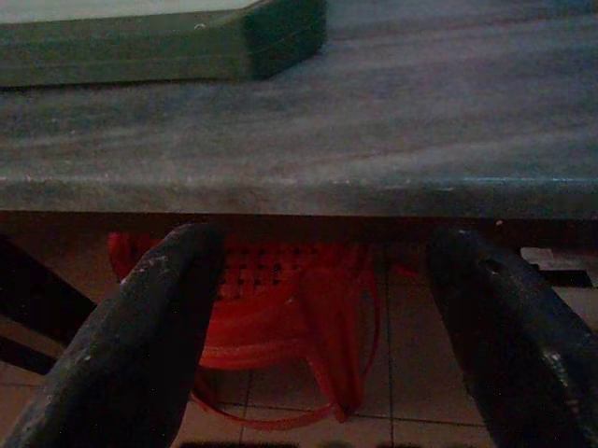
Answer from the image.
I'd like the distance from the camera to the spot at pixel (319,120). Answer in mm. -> 120 millimetres.
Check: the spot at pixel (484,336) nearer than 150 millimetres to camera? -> Yes
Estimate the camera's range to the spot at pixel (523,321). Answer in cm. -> The depth is 6.1 centimetres.
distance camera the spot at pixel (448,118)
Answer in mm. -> Roughly 115 millimetres from the viewpoint.
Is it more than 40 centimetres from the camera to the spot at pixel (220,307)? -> No
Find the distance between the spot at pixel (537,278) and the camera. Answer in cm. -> Around 6.9 centimetres.
